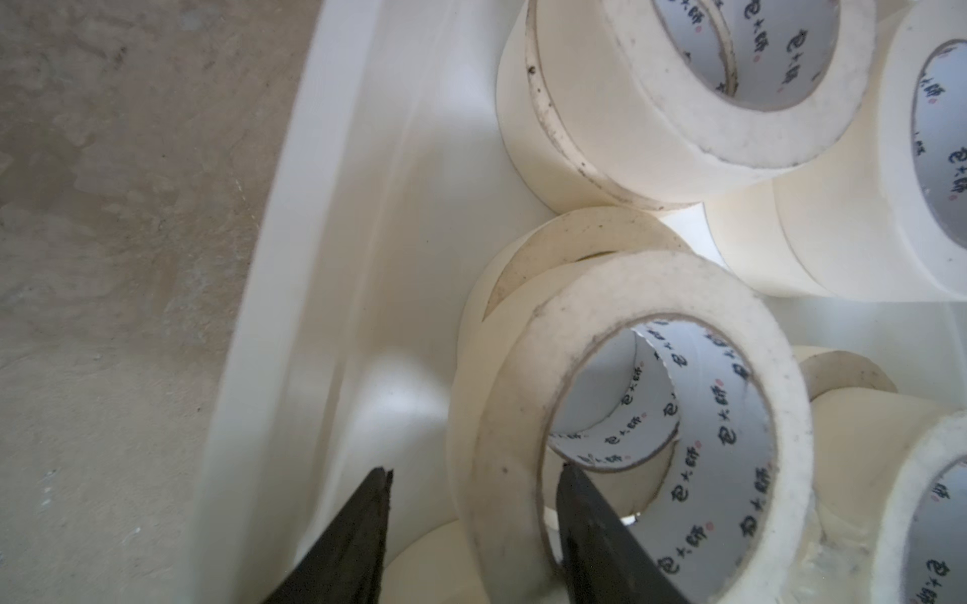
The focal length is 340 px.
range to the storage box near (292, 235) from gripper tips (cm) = 8
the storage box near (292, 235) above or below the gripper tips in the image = above
